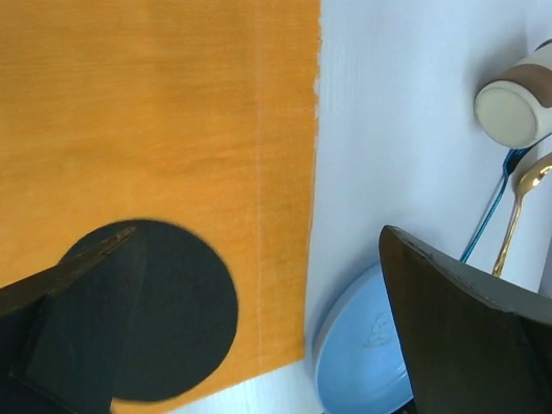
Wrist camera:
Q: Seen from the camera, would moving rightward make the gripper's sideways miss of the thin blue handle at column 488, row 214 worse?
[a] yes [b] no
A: b
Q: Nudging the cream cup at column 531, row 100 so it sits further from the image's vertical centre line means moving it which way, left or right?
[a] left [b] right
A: b
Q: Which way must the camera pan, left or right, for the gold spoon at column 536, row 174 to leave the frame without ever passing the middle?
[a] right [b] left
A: b
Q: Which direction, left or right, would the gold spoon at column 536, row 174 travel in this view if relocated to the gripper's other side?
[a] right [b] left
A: b
